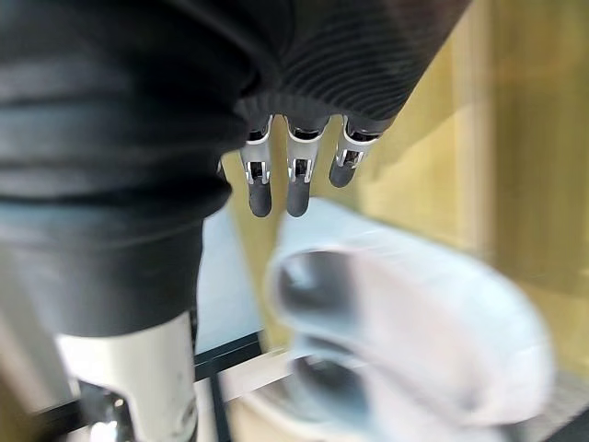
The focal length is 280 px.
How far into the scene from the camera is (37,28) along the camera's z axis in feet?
0.104

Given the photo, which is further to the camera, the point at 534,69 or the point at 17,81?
the point at 534,69

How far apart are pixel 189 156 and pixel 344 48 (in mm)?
39

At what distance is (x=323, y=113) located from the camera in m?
0.077

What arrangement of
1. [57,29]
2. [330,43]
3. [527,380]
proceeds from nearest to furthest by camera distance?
1. [57,29]
2. [330,43]
3. [527,380]

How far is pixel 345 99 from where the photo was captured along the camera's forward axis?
0.072 m

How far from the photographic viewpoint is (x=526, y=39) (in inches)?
6.21

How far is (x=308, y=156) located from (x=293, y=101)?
0.072 meters

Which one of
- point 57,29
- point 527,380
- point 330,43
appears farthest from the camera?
point 527,380

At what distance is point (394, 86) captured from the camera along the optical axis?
0.074 meters

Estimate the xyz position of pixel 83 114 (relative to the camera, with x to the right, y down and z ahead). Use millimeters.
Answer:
(-27, -15, 37)

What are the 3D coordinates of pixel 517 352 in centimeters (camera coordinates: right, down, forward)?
(12.6, 6.7, 14.9)

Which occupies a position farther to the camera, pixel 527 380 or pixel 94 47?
pixel 527 380

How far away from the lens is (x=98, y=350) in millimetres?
53

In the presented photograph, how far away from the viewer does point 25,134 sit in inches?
1.47

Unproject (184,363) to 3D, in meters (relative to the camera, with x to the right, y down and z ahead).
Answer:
(-0.024, 0.032, 0.066)

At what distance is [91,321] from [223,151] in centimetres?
4.0

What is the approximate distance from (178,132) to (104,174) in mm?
13

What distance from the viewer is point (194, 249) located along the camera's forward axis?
0.059m

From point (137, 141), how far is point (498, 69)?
0.208m

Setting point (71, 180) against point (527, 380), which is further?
point (527, 380)

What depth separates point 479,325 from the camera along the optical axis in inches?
5.91
